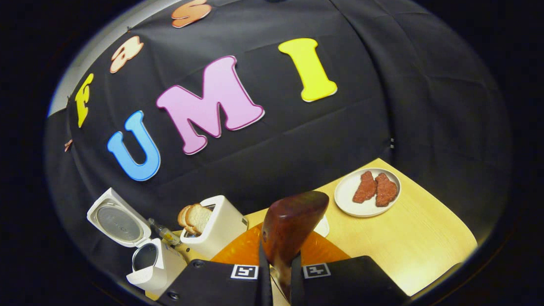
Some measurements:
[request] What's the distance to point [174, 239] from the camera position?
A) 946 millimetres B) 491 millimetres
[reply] B) 491 millimetres
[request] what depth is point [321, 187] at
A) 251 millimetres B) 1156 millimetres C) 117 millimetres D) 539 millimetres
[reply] D) 539 millimetres
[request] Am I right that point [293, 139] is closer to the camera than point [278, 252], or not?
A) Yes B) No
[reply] B) No
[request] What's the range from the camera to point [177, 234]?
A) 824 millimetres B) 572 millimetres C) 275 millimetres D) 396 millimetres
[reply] B) 572 millimetres
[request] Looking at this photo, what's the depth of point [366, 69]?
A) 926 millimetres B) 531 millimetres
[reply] B) 531 millimetres
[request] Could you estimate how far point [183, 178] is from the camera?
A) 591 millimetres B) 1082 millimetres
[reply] A) 591 millimetres
